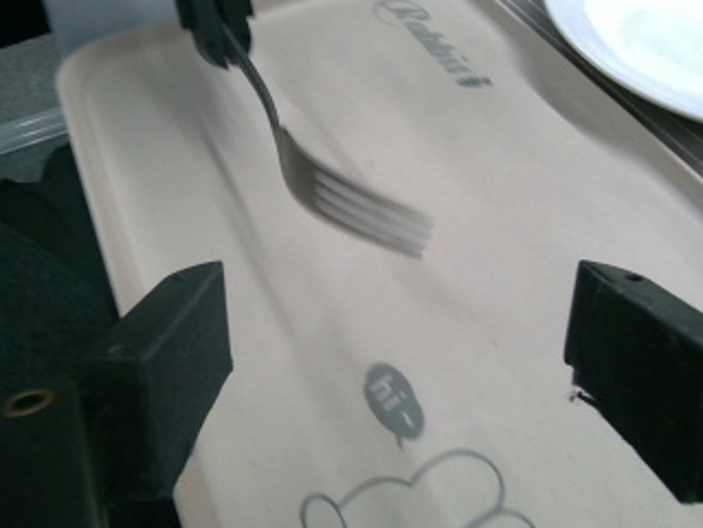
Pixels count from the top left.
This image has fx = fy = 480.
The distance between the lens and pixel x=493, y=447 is 0.179 m.
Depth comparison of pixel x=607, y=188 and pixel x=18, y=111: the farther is pixel x=18, y=111.
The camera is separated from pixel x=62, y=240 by 0.286 m.
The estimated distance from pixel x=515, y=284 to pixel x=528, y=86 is 0.132 m.
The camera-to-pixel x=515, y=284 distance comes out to 0.213 m.
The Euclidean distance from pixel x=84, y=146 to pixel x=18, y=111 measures 1.156 m.
